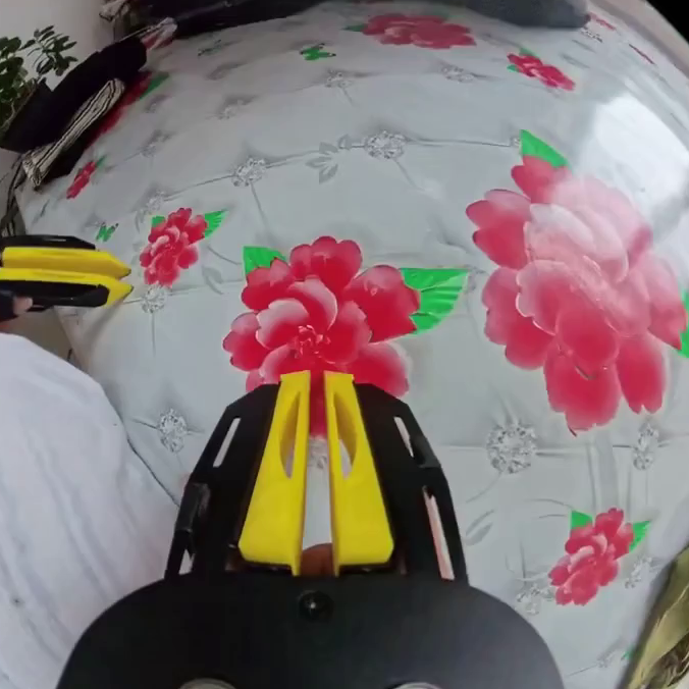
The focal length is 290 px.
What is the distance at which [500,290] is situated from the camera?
0.191 metres

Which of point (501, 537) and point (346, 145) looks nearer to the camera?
point (501, 537)

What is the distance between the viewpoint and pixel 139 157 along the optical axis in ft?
1.017

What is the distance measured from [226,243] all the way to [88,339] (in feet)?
0.695

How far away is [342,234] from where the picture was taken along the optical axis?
8.70 inches

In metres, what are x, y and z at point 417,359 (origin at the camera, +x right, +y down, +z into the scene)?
(0.050, 0.009, 0.192)

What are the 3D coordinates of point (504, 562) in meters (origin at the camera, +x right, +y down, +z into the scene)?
(0.121, 0.147, 0.150)

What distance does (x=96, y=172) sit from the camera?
0.337 metres

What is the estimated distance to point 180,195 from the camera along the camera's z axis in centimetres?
27.1

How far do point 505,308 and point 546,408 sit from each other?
0.075 m

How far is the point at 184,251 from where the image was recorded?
0.248 m

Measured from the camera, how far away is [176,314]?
233 millimetres

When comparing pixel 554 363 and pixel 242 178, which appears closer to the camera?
pixel 554 363

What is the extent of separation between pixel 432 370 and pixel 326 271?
106mm

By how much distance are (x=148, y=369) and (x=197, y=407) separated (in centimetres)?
7.1

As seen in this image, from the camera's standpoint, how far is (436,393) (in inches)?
7.30

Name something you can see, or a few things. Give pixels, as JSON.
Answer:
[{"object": "bed", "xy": [343, 114]}]
